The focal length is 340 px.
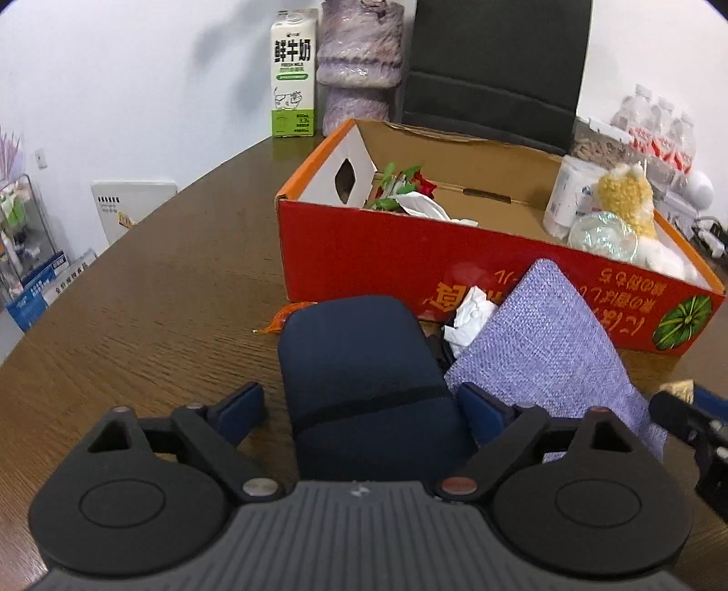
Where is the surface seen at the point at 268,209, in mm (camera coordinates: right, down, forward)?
(-91, -93, 316)

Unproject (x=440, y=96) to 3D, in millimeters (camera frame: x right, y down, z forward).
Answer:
(115, -304, 420)

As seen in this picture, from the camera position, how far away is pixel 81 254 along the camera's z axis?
1.092 m

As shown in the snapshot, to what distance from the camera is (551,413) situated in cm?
14.1

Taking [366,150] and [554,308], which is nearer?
[554,308]

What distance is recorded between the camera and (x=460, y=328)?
6.63 inches

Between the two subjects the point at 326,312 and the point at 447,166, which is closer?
the point at 326,312

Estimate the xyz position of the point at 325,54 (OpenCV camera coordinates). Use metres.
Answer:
(-0.054, -0.374, 0.407)

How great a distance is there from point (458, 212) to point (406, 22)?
373mm

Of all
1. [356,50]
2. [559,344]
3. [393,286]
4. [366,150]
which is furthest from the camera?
[356,50]

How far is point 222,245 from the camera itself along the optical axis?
0.868ft

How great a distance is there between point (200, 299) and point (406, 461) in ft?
0.565

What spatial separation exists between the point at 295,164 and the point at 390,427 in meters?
0.383

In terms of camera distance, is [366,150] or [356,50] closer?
[366,150]

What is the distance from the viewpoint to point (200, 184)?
0.363 m

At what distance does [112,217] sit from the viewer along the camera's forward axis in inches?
35.14

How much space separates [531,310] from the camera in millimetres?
153

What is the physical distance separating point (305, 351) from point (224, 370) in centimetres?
5.5

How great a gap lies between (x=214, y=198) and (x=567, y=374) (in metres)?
0.356

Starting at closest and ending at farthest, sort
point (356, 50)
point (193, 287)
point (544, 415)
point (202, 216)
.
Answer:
point (544, 415), point (193, 287), point (202, 216), point (356, 50)

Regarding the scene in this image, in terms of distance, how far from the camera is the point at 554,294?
153mm

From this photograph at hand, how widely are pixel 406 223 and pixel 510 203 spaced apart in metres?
0.267

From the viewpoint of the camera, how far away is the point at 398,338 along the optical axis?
15.8cm
